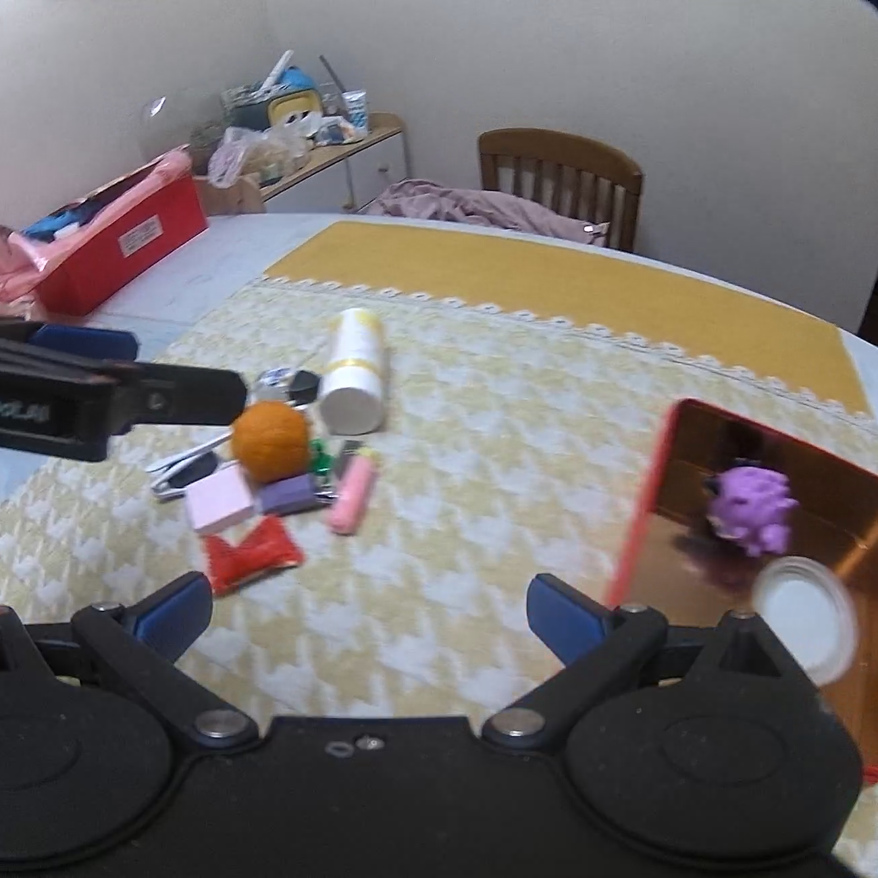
Prompt: If the camera were centred on the pink tube and should pan to centre the pale pink block at (x=217, y=507), which pan direction would be an error, right or left?
(1) left (2) right
Response: (2) right

Prompt: Pushing the purple block at (x=285, y=497) leftward: does that bring it nearer the image centre?
(1) no (2) yes
Response: (1) no

Prompt: To reach the orange ball from the image centre, should the gripper move away from or towards the image's left edge?
(1) away from (2) towards
Response: (2) towards

Prompt: After a horizontal flip of the image, would the pale pink block at (x=217, y=507) sit on the left side of the pink tube?
(1) yes (2) no
Response: (2) no

Prompt: Which vertical rule-of-thirds line is the orange ball farther from: right or left?
(1) left (2) right
Response: (2) right

